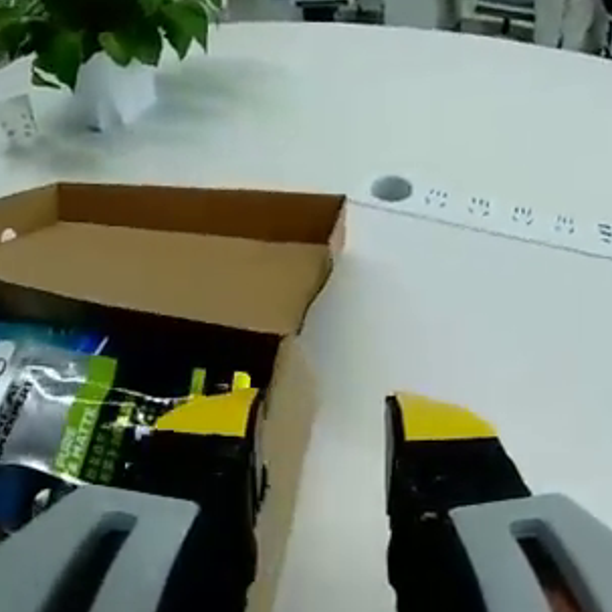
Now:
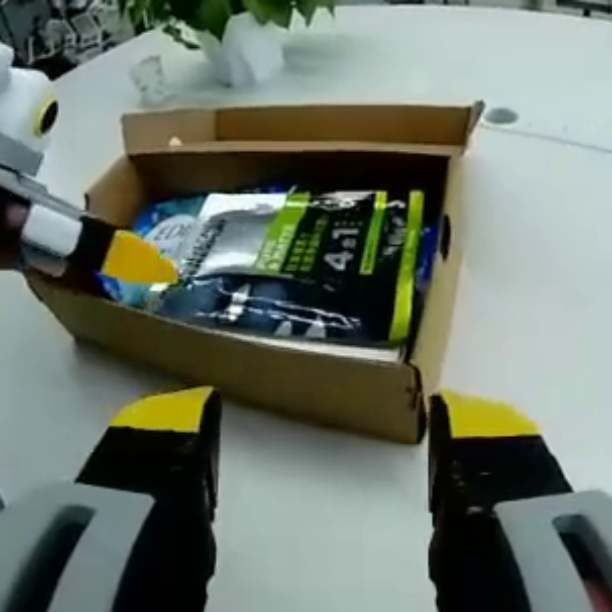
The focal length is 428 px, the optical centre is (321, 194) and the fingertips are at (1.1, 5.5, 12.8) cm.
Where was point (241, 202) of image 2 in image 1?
[54, 349]
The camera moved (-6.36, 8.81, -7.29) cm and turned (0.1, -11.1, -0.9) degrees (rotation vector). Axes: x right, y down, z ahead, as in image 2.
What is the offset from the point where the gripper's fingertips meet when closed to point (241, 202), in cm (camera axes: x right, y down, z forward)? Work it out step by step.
In image 1: (54, 349)
Lens distortion: too large to triangulate
Depth ≈ 30.4 cm
Right of the camera = (x - centre x) * depth / focal length = (241 - 321) * 30.4 / 428 = -5.7 cm
Down from the camera = (y - centre y) * depth / focal length = (202 - 194) * 30.4 / 428 = 0.6 cm
From the fingertips = (right, down, depth) - fingertips = (-5.7, 0.6, 30.4) - (1.1, 5.5, 12.8) = (-6.8, -4.9, 17.6) cm
If I closed now, would that point be between the fingertips? no
